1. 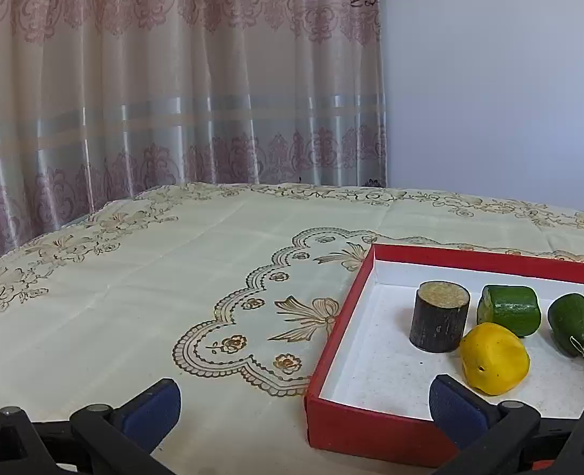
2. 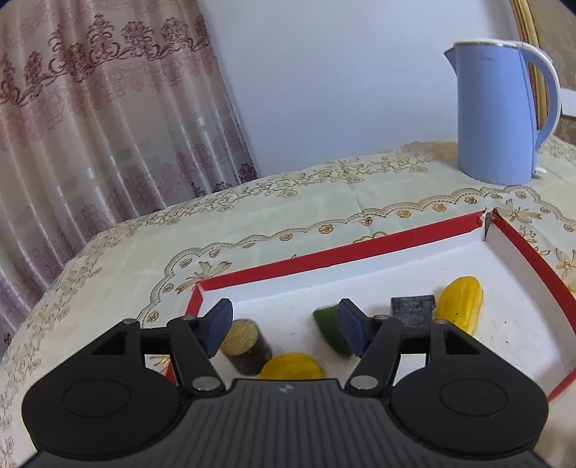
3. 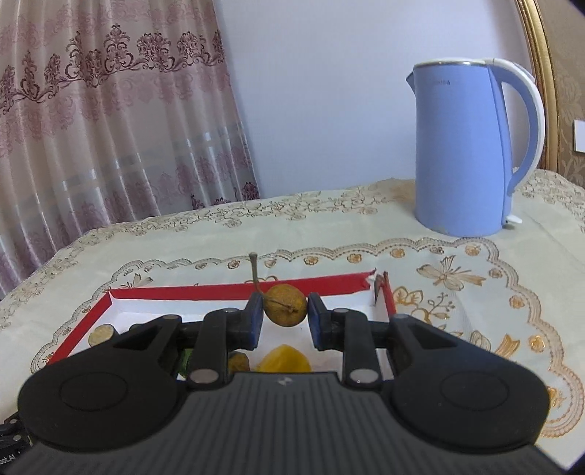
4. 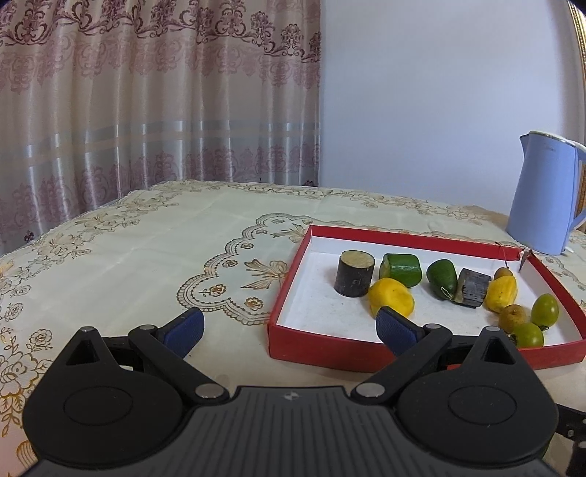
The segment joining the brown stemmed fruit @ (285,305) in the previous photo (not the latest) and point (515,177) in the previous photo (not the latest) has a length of 34.6 cm.
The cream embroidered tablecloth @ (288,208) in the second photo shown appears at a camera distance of 43.0 cm.
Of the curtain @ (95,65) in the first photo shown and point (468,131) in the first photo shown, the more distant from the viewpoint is point (468,131) in the first photo shown.
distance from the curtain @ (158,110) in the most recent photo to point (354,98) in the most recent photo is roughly 89.3 cm
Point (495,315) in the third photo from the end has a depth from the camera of 16.8 cm.
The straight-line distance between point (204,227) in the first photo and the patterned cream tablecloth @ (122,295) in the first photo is 18.7 cm.
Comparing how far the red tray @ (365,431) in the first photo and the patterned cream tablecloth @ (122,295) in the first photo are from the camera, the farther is the patterned cream tablecloth.
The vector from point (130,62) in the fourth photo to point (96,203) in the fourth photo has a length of 47.3 cm.
